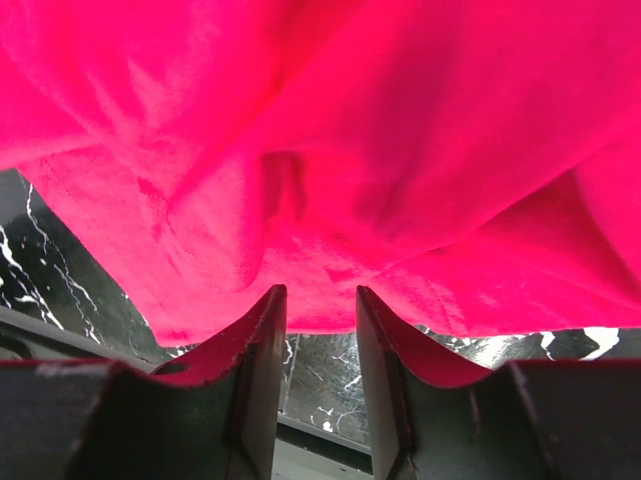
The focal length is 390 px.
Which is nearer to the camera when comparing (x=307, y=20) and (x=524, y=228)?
(x=307, y=20)

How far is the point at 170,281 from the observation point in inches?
8.83

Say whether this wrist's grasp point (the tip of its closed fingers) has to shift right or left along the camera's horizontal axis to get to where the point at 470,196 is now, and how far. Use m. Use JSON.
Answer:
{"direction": "right", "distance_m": 0.048}

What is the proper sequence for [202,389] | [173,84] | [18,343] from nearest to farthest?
[202,389] → [173,84] → [18,343]

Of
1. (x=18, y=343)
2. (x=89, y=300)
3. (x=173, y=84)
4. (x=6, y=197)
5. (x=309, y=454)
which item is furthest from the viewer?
(x=18, y=343)

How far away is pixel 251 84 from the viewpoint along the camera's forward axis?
11.3 centimetres

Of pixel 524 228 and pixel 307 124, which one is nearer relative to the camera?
pixel 307 124

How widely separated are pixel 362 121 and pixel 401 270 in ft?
0.255

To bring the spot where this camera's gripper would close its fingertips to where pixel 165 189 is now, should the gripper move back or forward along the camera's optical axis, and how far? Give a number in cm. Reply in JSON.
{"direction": "forward", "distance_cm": 2.8}

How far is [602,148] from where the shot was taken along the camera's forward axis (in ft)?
0.341

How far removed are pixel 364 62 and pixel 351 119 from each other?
0.015 metres

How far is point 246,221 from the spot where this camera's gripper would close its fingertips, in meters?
0.041

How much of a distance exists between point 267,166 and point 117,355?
10.55 inches

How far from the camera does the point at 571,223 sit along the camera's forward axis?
0.395 feet

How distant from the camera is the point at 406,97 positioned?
0.338 feet

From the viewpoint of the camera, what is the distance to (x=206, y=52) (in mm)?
105

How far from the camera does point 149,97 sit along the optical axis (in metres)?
0.122

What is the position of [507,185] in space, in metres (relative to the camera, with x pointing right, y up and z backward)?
(0.055, 0.018, -0.118)

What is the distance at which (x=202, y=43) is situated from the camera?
0.340 feet

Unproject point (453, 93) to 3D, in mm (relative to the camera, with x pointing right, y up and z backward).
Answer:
(34, 40, -103)

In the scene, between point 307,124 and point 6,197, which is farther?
point 6,197

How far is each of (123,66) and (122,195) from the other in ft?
0.293

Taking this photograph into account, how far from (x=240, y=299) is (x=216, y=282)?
60 mm

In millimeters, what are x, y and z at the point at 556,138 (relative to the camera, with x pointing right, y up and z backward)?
(62, 28, -104)

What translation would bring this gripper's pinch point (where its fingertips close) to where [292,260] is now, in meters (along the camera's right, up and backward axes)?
(-0.013, 0.012, -0.033)

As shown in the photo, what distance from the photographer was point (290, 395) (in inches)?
10.54

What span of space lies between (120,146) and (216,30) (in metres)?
0.071
